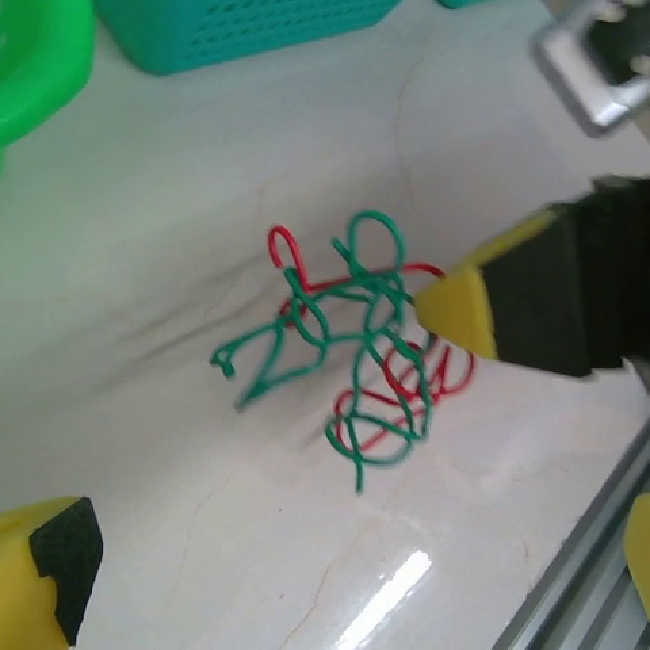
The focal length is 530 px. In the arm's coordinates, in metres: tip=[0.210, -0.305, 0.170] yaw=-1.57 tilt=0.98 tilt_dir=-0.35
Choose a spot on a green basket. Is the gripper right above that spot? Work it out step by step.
Green basket: pixel (2, 61)
Going straight down, the gripper lands at: (192, 553)
Gap right in the picture ≈ -0.105 m
Gap up in the picture ≈ 0.172 m
Picture right, in the arm's axes = (cos(yaw), sin(yaw)) = (cos(-1.57), sin(-1.57)) = (0.001, -1.000)
Picture up, in the arm's axes = (-sin(yaw), cos(yaw)) = (1.000, 0.001)
Move = gap right × picture right + gap up × picture up = -0.105 × (0.001, -1.000) + 0.172 × (1.000, 0.001) = (0.172, 0.105) m
Target = tip + move = (0.210, -0.305) + (0.172, 0.105) = (0.382, -0.200) m
Length of the move = √(0.172² + 0.105²) = 0.202 m
Lined up (within 0.02 m)? 0.202 ≥ 0.02, so no
